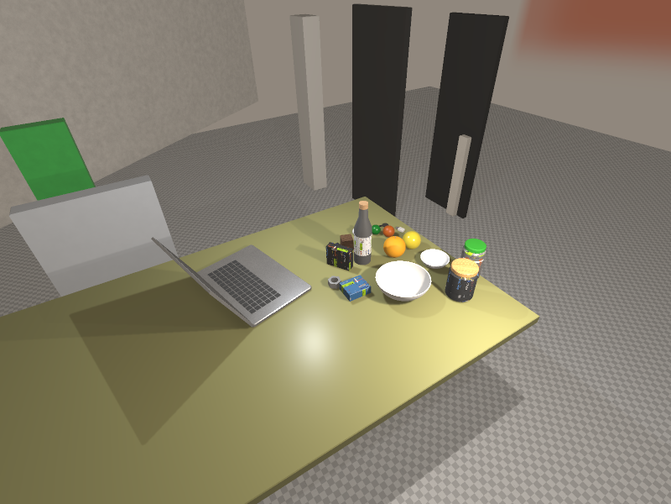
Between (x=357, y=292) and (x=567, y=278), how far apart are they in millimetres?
1991

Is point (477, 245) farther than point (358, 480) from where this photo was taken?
No

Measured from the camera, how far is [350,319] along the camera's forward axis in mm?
1090

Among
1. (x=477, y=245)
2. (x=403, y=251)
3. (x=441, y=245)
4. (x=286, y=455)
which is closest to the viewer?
(x=286, y=455)

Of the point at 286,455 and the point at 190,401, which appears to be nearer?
the point at 286,455

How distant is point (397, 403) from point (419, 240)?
2.044ft

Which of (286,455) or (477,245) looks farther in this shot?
(477,245)

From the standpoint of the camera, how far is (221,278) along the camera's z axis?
1.237m

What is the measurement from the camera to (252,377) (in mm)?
941

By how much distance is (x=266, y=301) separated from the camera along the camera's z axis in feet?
3.742

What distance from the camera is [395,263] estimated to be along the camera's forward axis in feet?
4.003

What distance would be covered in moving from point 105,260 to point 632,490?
2545mm

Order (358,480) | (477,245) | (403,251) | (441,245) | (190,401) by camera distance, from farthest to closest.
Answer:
(441,245), (358,480), (403,251), (477,245), (190,401)

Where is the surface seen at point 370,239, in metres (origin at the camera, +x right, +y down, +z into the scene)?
(0.117, -0.041, 1.242)

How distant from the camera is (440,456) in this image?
1.585m

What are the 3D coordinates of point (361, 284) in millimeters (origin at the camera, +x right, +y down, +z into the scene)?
(84, 103, 1171)

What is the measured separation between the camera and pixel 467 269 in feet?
3.559

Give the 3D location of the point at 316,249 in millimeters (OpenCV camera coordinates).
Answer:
(-70, -11, 1377)

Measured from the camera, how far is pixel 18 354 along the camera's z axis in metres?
1.019

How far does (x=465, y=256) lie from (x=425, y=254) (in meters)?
0.168

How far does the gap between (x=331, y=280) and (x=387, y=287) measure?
0.597 ft

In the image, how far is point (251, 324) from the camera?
1.059m

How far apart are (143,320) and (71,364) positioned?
0.202m
